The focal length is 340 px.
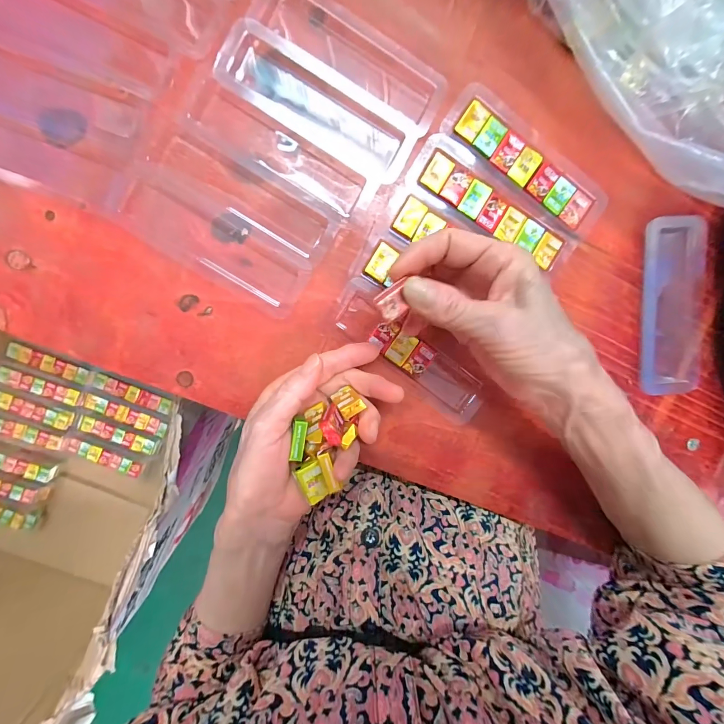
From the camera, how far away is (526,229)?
0.846ft

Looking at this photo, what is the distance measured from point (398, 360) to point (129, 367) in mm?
198

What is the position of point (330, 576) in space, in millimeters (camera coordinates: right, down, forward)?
(-24, 167, 265)

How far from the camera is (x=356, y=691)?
19.6 cm

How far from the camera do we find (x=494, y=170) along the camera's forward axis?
25.0 centimetres

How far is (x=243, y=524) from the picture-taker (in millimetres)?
205

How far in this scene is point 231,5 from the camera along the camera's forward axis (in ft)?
0.734

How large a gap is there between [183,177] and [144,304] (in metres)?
0.093

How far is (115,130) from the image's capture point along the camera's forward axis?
0.230 m

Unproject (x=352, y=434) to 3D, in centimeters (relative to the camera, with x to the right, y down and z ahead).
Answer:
(-0.6, 4.6, 21.7)

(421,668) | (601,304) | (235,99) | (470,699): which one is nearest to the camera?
(470,699)

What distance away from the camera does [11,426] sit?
560mm

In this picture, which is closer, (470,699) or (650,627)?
(470,699)

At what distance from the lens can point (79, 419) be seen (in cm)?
56.7

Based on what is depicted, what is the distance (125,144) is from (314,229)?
13.8 centimetres

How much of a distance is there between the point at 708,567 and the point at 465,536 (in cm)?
15.1

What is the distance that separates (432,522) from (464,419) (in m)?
0.093

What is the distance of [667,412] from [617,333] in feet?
0.282

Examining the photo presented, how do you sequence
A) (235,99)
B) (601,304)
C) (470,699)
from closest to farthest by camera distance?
1. (470,699)
2. (235,99)
3. (601,304)

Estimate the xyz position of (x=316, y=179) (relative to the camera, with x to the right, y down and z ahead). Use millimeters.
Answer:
(-33, -132, 247)

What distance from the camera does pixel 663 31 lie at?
222 millimetres

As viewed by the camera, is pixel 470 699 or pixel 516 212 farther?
pixel 516 212

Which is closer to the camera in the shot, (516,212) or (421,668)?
(421,668)
